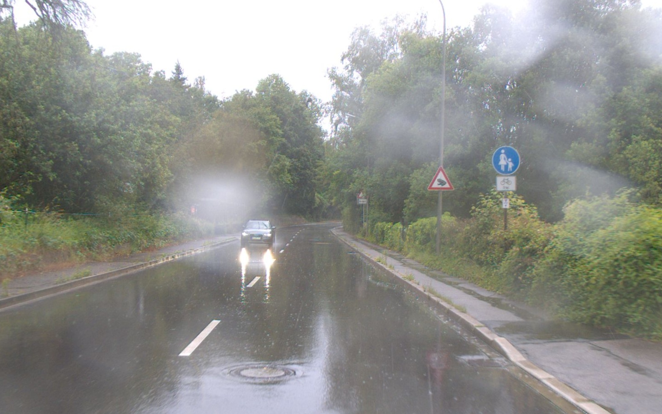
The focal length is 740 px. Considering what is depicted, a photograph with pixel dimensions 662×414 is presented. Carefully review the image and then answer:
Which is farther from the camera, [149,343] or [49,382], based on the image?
[149,343]

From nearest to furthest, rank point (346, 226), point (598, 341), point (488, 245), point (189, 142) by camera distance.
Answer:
point (598, 341)
point (488, 245)
point (189, 142)
point (346, 226)

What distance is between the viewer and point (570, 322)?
36.1ft

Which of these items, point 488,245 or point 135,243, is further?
point 135,243

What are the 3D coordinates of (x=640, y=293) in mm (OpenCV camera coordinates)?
(4045, 1076, 9592)

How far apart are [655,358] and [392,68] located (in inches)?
1800

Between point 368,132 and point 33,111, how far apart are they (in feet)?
90.3

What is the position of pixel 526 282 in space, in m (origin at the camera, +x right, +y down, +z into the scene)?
(3.67, 1.36, 13.80)

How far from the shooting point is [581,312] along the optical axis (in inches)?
419

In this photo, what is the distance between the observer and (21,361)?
22886mm

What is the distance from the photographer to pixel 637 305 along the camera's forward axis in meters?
9.31

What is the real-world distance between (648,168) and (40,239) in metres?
23.0

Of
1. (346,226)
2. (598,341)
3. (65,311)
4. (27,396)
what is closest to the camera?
(598,341)

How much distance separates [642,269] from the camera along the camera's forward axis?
9.41 m

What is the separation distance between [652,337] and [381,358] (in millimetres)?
3381

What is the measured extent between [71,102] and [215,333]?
16.4 meters

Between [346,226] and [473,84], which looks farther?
[346,226]

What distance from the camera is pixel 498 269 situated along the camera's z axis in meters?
17.1

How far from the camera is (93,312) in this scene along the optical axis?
2261cm

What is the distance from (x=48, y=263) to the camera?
61.2 feet

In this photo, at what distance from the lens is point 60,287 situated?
15188mm

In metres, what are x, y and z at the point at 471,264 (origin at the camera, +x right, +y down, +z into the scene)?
(3.67, 1.43, 19.23)

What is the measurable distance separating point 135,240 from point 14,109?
7.97 m
